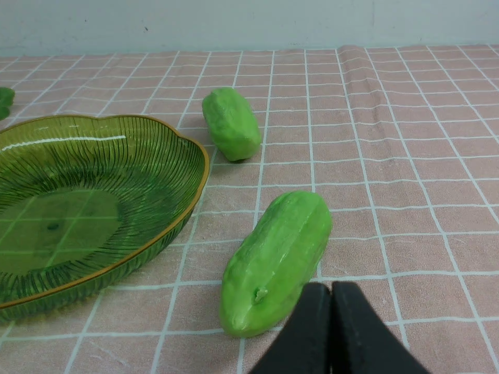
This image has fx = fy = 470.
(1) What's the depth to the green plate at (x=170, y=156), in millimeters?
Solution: The green plate at (x=170, y=156) sits about 430 millimeters away.
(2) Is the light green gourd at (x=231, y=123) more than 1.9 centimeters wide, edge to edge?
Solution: yes
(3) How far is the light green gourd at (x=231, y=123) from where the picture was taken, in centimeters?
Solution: 43.3 centimeters or so.
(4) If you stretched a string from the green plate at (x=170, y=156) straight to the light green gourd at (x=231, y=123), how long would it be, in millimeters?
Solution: Approximately 63 millimeters.
